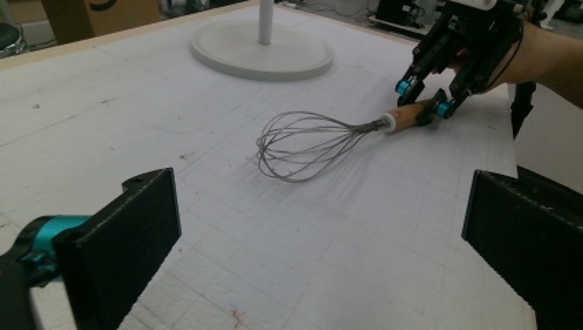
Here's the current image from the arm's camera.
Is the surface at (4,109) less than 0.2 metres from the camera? Nope.
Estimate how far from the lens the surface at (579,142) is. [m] 1.695 metres.
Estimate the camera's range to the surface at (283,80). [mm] 374 millimetres.
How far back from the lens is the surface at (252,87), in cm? 35.4 centimetres.
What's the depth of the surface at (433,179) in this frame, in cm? 26.7 centimetres.
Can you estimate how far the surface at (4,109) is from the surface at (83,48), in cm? 15.0 centimetres.
